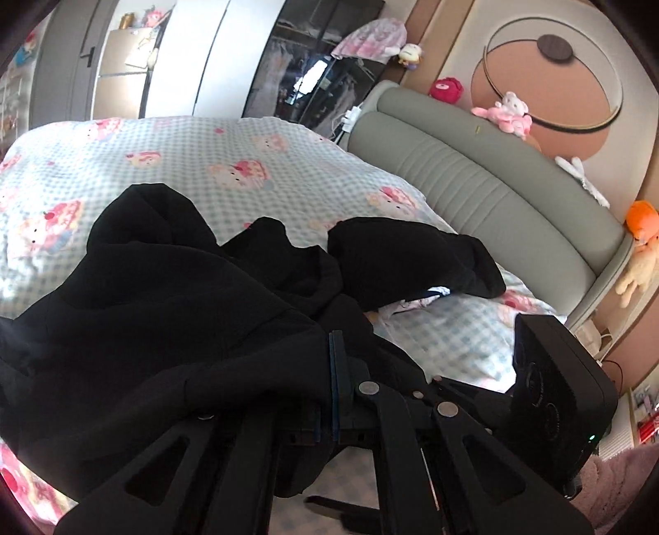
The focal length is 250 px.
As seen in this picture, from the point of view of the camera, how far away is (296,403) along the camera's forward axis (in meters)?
0.07

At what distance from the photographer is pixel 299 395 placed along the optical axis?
0.231ft

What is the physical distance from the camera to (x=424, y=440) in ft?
0.20

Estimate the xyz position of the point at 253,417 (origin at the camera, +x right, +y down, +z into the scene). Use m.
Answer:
(-0.020, 0.039, 0.060)

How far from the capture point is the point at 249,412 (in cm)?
6.1

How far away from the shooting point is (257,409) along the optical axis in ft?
0.21

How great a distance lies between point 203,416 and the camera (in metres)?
0.06

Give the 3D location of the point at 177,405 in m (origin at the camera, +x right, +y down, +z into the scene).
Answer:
(-0.041, 0.036, 0.054)

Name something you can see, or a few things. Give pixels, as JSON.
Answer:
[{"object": "bed", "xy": [198, 148]}, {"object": "ribbed-looking cuff", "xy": [482, 268]}, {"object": "headboard", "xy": [474, 177]}]

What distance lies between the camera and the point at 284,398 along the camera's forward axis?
0.07 m

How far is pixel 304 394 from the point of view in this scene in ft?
0.23

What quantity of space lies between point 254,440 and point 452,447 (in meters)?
0.05
